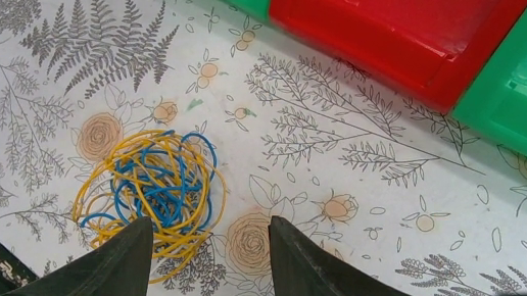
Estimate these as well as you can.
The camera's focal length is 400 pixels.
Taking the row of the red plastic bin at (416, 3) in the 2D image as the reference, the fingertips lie below it.
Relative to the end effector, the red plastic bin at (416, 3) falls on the right.
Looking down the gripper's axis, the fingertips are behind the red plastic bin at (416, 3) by 163 millimetres.
